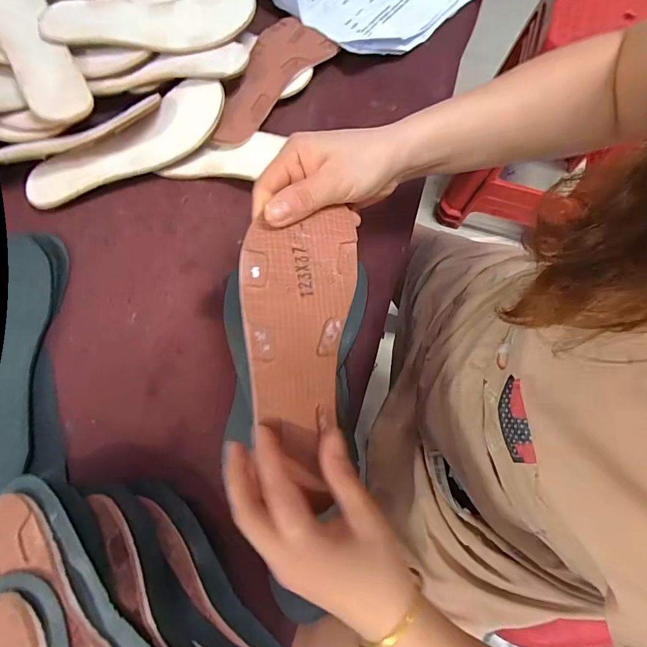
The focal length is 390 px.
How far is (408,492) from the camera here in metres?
0.444

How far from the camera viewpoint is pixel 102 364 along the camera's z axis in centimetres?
37.7

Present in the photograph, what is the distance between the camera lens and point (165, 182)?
0.436m

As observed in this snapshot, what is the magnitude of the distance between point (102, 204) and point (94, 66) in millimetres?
154

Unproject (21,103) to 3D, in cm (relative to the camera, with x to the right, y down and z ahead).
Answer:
(-32.6, -23.7, 42.6)

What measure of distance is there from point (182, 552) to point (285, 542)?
5.60 inches

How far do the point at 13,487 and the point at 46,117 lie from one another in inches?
14.08

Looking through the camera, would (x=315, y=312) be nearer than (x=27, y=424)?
Yes

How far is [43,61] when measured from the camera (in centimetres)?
42.1

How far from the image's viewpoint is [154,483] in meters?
0.348

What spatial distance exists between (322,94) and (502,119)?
247 mm

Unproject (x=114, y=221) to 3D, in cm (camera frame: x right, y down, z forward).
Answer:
(-22.5, -11.0, 42.5)

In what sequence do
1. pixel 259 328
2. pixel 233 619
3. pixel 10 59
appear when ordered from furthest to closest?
pixel 10 59 > pixel 233 619 > pixel 259 328

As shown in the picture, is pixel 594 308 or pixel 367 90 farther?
pixel 367 90

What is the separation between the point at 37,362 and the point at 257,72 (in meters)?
0.376

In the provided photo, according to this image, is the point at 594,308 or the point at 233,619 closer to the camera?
the point at 594,308

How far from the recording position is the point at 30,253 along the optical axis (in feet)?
1.298

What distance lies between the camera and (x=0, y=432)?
34.4 cm

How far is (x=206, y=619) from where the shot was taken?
30.8 centimetres

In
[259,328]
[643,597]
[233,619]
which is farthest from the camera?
[233,619]

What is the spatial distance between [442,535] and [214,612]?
22.9 cm

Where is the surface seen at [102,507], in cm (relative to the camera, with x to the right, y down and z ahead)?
(-17.9, 14.9, 31.9)

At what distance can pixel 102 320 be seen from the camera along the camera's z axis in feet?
1.286
